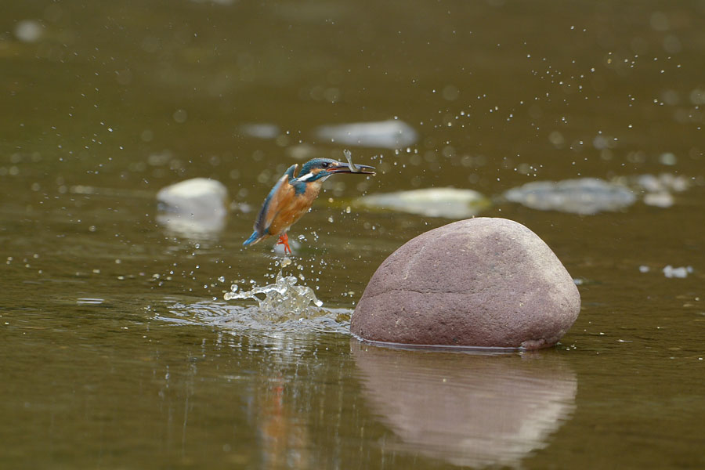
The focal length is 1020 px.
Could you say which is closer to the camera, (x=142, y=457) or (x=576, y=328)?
(x=142, y=457)

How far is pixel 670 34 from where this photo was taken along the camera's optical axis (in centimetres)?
2364

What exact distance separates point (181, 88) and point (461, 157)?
5.92 metres

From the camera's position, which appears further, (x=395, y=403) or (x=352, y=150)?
(x=352, y=150)

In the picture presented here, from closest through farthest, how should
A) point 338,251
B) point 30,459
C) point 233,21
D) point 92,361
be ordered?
1. point 30,459
2. point 92,361
3. point 338,251
4. point 233,21

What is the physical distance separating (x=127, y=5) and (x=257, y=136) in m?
8.36

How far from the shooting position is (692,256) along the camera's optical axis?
9781 millimetres

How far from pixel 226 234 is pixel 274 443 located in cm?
594

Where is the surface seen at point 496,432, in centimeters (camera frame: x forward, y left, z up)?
(464, -65, -89)

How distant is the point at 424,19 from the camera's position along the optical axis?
23172mm

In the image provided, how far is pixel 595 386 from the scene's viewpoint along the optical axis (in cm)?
549

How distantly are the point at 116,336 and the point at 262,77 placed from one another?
45.0 feet

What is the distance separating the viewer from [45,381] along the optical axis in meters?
5.09

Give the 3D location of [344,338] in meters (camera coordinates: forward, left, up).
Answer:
(6.47, 0.05, -0.65)

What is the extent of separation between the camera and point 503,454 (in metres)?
4.30

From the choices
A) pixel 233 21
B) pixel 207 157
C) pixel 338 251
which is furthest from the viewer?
pixel 233 21

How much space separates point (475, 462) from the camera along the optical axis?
13.7 feet

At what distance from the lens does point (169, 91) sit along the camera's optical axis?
18.2 meters

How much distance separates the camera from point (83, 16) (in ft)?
72.2

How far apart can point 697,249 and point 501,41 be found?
1252cm

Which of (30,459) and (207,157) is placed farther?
(207,157)

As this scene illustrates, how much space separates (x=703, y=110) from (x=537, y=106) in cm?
307

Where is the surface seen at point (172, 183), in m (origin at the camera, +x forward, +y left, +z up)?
(12.70, 2.23, 0.64)
